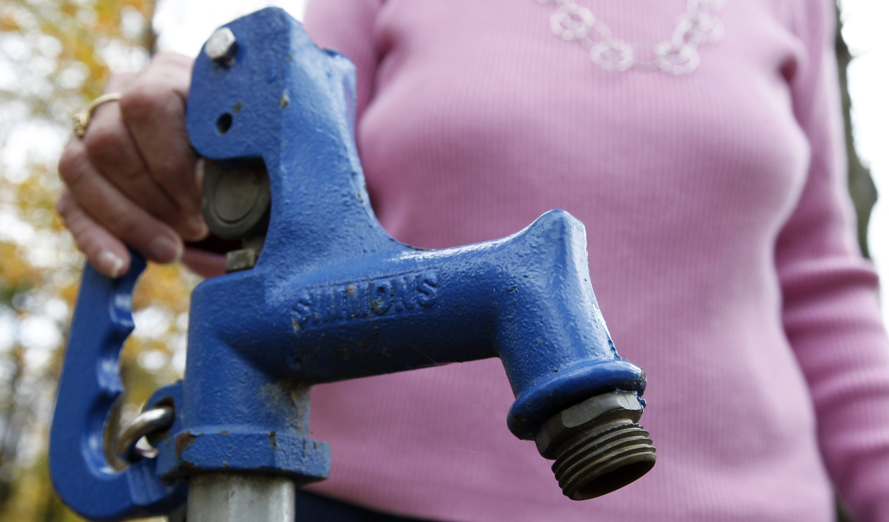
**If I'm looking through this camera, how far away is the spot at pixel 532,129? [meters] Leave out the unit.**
0.498

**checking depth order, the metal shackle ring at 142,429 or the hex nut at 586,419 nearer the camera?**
hex nut

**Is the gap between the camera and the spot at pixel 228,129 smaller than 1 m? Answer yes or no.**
Yes.

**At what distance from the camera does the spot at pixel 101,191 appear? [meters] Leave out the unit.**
0.455

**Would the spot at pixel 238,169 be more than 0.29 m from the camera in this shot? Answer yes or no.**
Yes.

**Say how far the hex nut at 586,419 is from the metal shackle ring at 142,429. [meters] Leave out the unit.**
0.160

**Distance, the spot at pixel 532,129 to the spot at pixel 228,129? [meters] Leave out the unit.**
0.141

